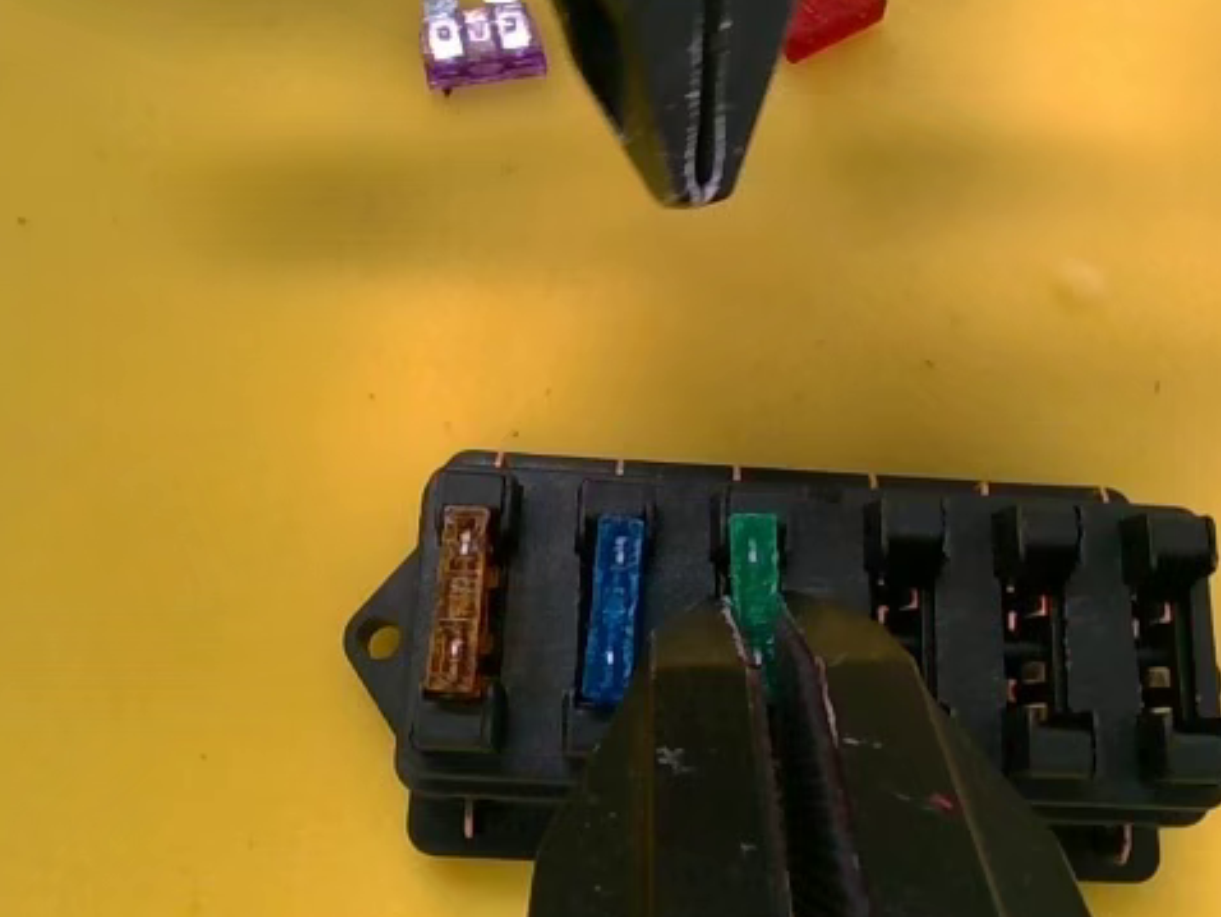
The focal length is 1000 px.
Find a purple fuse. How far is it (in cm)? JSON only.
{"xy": [486, 44], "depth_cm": 15.5}
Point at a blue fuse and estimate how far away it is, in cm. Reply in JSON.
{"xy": [616, 570], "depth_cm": 11.1}
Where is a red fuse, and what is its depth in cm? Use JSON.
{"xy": [836, 6], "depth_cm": 16.1}
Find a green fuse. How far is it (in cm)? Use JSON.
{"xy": [752, 532], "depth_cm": 10.8}
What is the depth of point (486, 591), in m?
0.11
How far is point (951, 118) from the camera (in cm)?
16.2
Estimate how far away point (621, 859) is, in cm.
6.4
